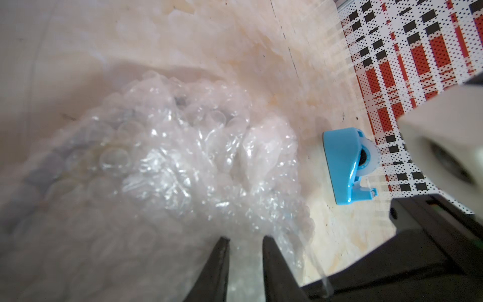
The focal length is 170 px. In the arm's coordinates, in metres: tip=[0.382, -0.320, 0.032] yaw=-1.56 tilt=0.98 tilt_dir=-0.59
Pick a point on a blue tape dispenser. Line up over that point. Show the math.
Blue tape dispenser: at (339, 167)
Spot straight below the gripper: (242, 245)
Error right in the picture ≈ 0.182 m
Error up in the picture ≈ 0.065 m
Picture right, in the arm's axes = (cos(yaw), sin(yaw)) = (cos(-1.56), sin(-1.56)) = (0.011, -1.000)
Picture up, in the arm's axes = (-sin(yaw), cos(yaw)) = (1.000, 0.011)
Move = error right × picture right + error up × picture up = 0.182 × (0.011, -1.000) + 0.065 × (1.000, 0.011) = (0.067, -0.181) m
Target = tip + move = (0.382, -0.320) + (0.067, -0.181) = (0.449, -0.501) m
Distance to move = √(0.067² + (-0.181)²) = 0.193 m
Lined up before moving (within 0.02 m)? 0.193 ≥ 0.02, so no
